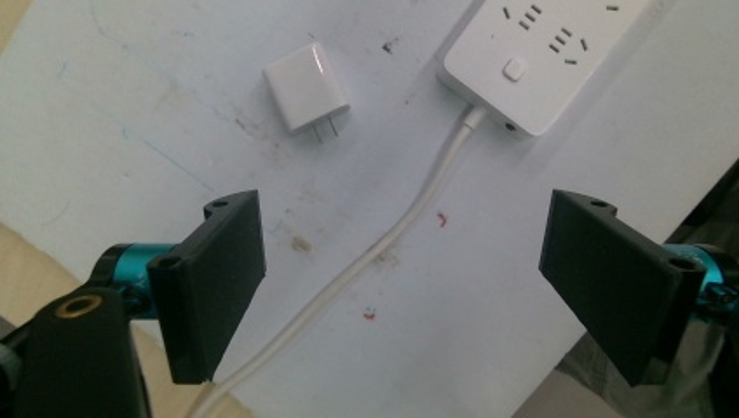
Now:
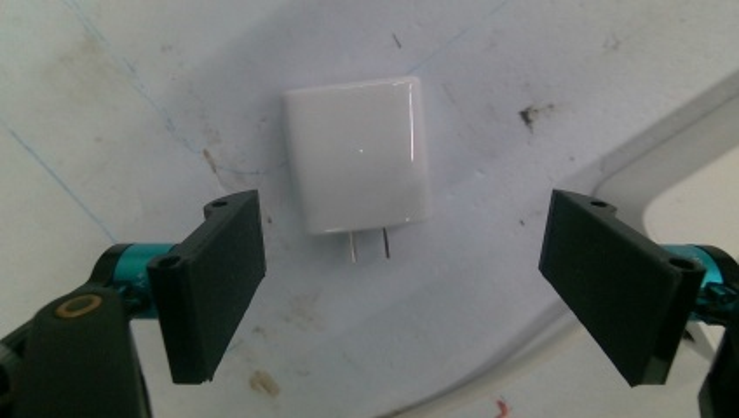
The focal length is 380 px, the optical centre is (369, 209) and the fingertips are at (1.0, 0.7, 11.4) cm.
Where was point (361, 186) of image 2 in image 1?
[307, 98]
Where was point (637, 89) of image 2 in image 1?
[436, 16]
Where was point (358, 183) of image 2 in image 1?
[305, 97]
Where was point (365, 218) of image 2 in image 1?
[313, 112]
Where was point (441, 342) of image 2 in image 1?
[390, 185]
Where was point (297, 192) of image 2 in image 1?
[280, 112]
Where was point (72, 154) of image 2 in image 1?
[174, 143]
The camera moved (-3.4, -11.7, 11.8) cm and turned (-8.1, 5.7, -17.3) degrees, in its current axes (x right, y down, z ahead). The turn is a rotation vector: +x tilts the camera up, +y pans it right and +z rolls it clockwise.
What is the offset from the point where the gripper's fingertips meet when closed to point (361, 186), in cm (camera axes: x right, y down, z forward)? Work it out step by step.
Same point in image 1: (307, 98)
Lens distortion: small
Corrected for the turn = (307, 98) rotated by (8.1, -5.7, 17.3) degrees = (311, 14)
Shift in y = 14 - 186 = -172 px
Pixels from centre = 14 - 209 = -195 px
Depth = (focal length * move down - pixels from centre * move ahead) / shift = (380 * (-11.7) - (-195) * 11.8) / (-172) = (-4446 - (-2301)) / (-172) = -2145 / (-172) = 12.5 cm
Right of the camera = (x - centre x) * depth / focal length = (361 - 369) * 12.5 / 380 = -0.3 cm
Down from the camera = (y - centre y) * depth / focal length = (186 - 209) * 12.5 / 380 = -0.8 cm
From the fingertips = (right, down, depth) - fingertips = (-0.3, -0.8, 12.5) - (1.0, 0.7, 11.4) = (-1.3, -1.5, 1.1) cm
If I closed now, would that point be between the fingertips? no
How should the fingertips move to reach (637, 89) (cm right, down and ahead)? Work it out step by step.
Same point in image 1: (436, 16)
Lens distortion: small
Corrected for the turn = (436, 16) rotated by (8.1, -5.7, 17.3) degrees = (468, -26)
Shift in x = 468 - 637 = -169 px
Pixels from centre = 468 - 369 = 99 px
Depth = (focal length * move right - pixels from centre * move ahead) / shift = (380 * (-3.4) - 99 * 11.8) / (-169) = (-1292 - 1168.2) / (-169) = -2460.2 / (-169) = 14.6 cm
Right of the camera = (x - centre x) * depth / focal length = (637 - 369) * 14.6 / 380 = 10.3 cm
Down from the camera = (y - centre y) * depth / focal length = (89 - 209) * 14.6 / 380 = -4.6 cm
From the fingertips = (right, down, depth) - fingertips = (10.3, -4.6, 14.6) - (1.0, 0.7, 11.4) = (9.3, -5.3, 3.2) cm
If I closed now, would that point be between the fingertips? no
